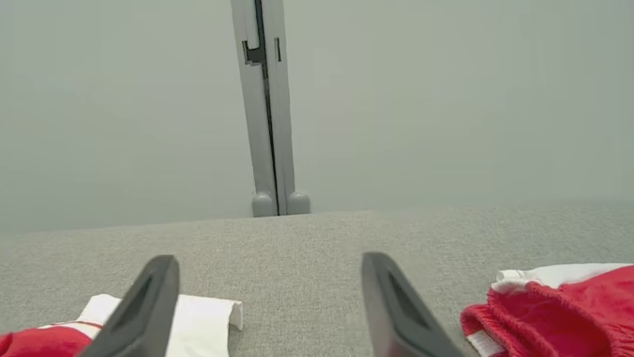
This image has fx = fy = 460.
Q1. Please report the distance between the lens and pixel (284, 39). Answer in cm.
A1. 74.5 cm.

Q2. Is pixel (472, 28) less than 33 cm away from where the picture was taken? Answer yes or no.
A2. No.

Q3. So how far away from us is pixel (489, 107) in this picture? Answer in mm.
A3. 793 mm.

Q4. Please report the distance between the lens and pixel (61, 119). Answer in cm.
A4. 77.6 cm.

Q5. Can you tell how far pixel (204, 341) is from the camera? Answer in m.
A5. 0.276 m.

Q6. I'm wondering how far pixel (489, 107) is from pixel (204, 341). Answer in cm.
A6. 65.4 cm.

